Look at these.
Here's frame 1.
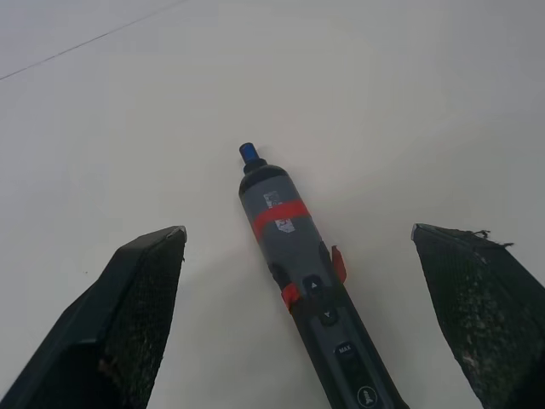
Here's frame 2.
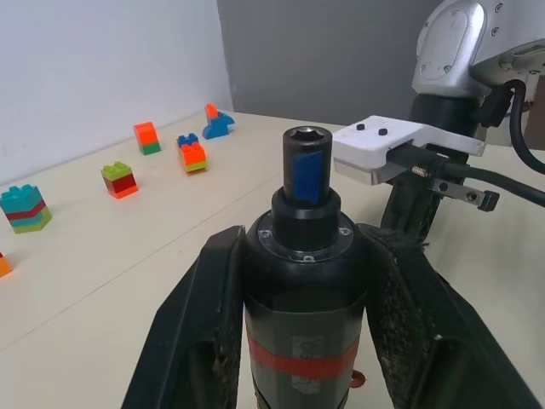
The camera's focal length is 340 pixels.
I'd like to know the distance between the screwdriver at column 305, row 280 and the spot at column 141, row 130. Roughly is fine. 55 centimeters
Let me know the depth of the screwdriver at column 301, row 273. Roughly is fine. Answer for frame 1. 16 centimeters
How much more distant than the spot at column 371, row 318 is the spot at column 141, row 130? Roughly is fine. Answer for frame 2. 47 centimeters
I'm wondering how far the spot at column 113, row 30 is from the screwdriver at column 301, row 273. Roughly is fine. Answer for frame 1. 29 centimeters
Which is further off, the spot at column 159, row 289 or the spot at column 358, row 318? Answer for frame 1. The spot at column 358, row 318
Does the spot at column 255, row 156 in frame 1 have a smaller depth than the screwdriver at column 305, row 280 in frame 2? Nope
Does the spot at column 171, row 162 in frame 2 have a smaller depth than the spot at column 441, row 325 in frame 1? Nope
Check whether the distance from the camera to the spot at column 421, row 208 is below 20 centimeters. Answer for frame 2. Nope
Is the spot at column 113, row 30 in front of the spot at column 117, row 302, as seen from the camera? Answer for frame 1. Nope
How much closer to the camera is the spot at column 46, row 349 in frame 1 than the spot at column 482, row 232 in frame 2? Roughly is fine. 24 centimeters
